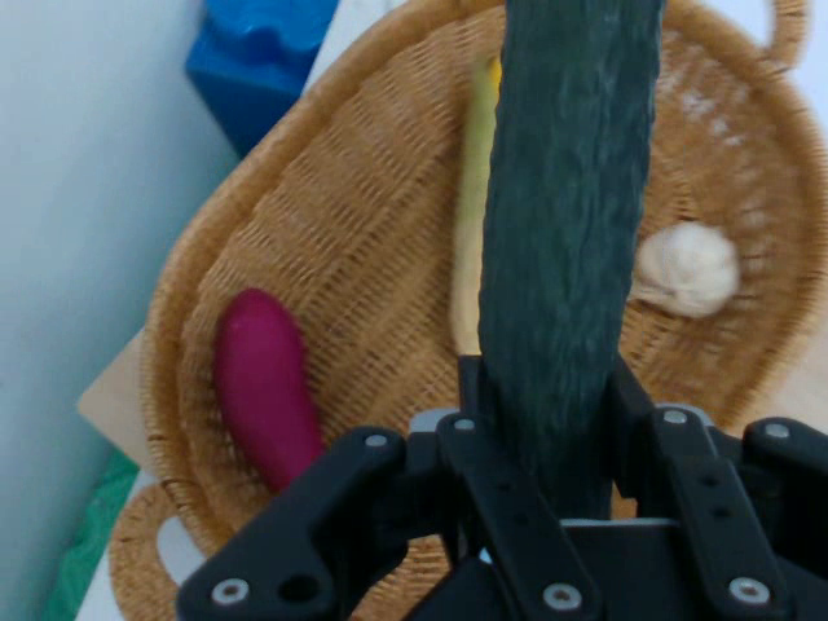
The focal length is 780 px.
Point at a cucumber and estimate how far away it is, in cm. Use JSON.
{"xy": [569, 245], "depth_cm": 15.3}
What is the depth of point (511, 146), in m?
0.156
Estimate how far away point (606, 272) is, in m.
0.156
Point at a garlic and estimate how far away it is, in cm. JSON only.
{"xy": [686, 269], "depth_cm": 38.8}
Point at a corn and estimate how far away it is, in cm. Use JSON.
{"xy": [472, 234], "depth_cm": 39.8}
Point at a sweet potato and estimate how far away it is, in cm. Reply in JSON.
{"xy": [267, 390], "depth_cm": 39.0}
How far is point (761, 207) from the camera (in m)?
0.414
